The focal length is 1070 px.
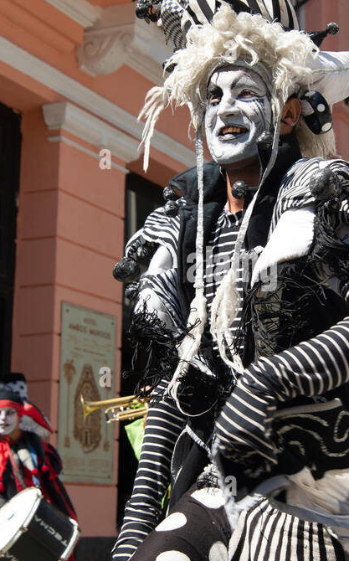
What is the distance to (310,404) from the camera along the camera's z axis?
7.33 ft

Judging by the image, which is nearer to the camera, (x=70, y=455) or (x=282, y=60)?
(x=282, y=60)

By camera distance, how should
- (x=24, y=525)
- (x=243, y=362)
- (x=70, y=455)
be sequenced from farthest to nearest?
(x=70, y=455), (x=24, y=525), (x=243, y=362)

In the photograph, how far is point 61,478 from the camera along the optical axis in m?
7.44

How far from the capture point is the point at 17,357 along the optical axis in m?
7.65

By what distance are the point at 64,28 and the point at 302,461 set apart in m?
6.19

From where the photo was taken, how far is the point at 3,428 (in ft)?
19.3

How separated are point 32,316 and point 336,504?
5646 millimetres

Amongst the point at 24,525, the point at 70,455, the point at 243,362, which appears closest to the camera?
the point at 243,362

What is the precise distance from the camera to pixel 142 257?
277 centimetres

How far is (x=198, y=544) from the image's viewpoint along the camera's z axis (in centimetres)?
228

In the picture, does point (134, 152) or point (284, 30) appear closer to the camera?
point (284, 30)

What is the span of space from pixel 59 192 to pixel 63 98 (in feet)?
2.32

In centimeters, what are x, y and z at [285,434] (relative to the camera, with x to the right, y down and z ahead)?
(23, 32, 222)

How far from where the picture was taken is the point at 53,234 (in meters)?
7.75

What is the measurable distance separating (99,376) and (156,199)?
7.19 ft

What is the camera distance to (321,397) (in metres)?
2.26

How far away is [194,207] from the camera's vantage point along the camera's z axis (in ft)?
9.11

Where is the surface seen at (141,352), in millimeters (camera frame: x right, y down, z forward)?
(-81, 179, 2675)

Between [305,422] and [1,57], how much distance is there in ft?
18.2

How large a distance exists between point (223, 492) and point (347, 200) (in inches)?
27.5

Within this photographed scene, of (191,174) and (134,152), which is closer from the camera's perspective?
(191,174)

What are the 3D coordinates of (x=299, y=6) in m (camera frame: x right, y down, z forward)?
(1.45, -3.19, 12.42)
